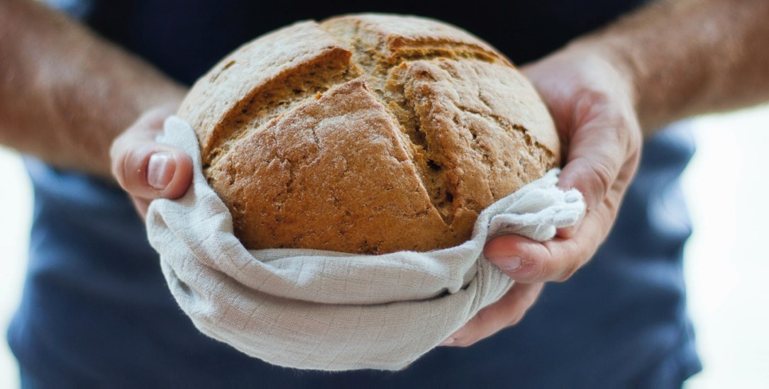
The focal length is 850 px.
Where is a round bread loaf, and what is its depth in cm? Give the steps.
Location: (366, 134)
Endpoints: (200, 137), (554, 128)
Size in pixels = √((554 − 200)² + (137 − 128)²) = 354 px
Actual size ≈ 20.0 cm
Distance from the camera = focal length × actual size / size in pixels = 850 × 20.0 / 354 = 48.0 cm
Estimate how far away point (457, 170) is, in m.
0.470
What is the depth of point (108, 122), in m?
0.651
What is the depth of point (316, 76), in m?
0.499
